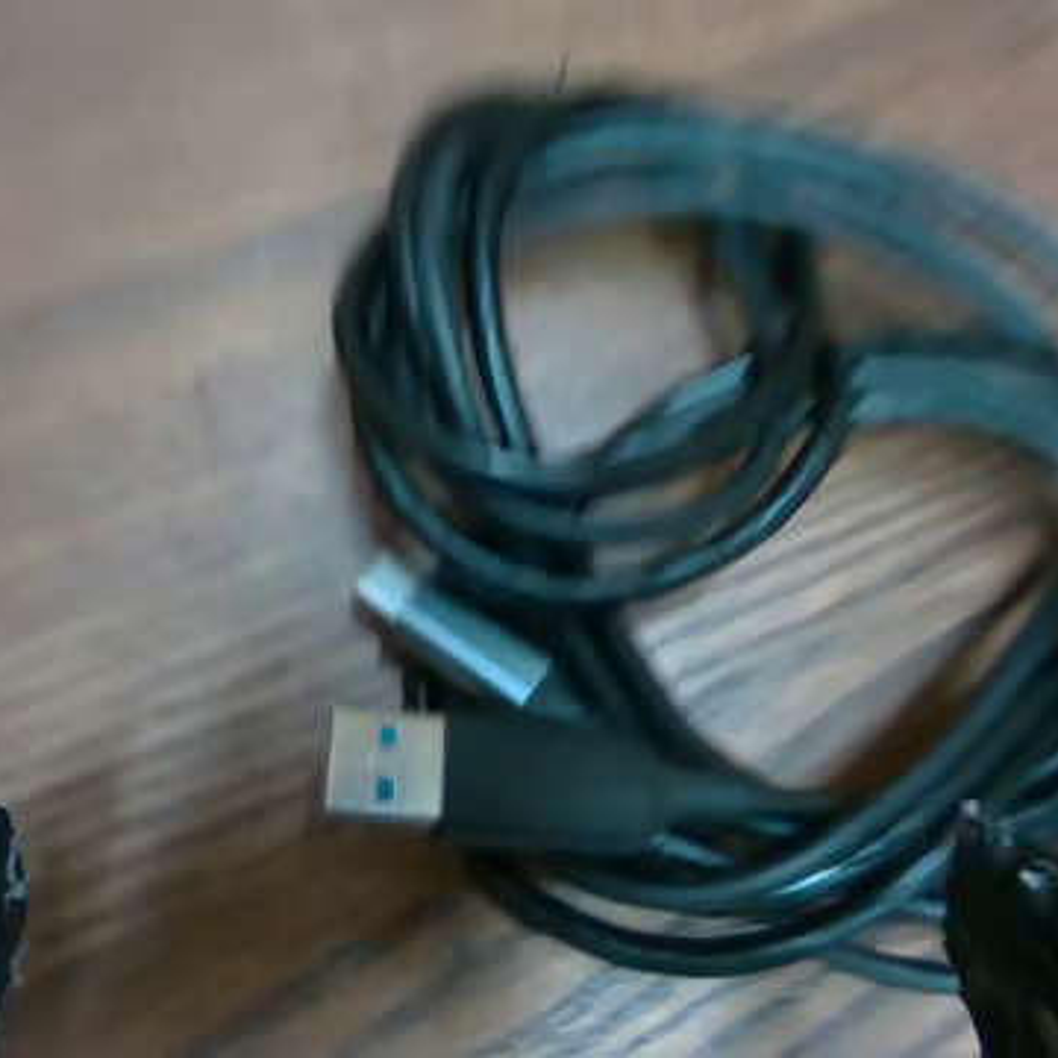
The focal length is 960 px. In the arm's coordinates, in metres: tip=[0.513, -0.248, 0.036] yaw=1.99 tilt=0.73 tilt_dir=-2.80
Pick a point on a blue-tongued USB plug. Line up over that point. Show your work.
Blue-tongued USB plug: at (389, 768)
Where the gripper would land: (482, 856)
Offset right in the image ≈ -0.011 m
Offset up in the image ≈ 0.010 m
Image right, in the arm's axes = (cos(yaw), sin(yaw)) = (cos(1.99), sin(1.99)) = (-0.407, 0.913)
Image up, in the arm's axes = (-sin(yaw), cos(yaw)) = (-0.913, -0.407)
Move = offset right × image right + offset up × image up = -0.011 × (-0.407, 0.913) + 0.010 × (-0.913, -0.407) = (-0.005, -0.014) m
Goal = tip + move = (0.513, -0.248) + (-0.005, -0.014) = (0.508, -0.262) m
Length of the move = √((-0.005)² + (-0.014)²) = 0.015 m
Already lined up (within 0.02 m)? 0.015 < 0.02, so yes
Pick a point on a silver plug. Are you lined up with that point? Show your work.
Silver plug: at (454, 636)
Where the gripper would land: (482, 856)
Offset right in the image ≈ -0.003 m
Offset up in the image ≈ 0.027 m
Image right, in the arm's axes = (cos(yaw), sin(yaw)) = (cos(1.99), sin(1.99)) = (-0.407, 0.913)
Image up, in the arm's axes = (-sin(yaw), cos(yaw)) = (-0.913, -0.407)
Move = offset right × image right + offset up × image up = -0.003 × (-0.407, 0.913) + 0.027 × (-0.913, -0.407) = (-0.023, -0.014) m
Goal = tip + move = (0.513, -0.248) + (-0.023, -0.014) = (0.490, -0.262) m
Length of the move = √((-0.023)² + (-0.014)²) = 0.027 m
Lined up (within 0.02 m)? 0.027 ≥ 0.02, so no
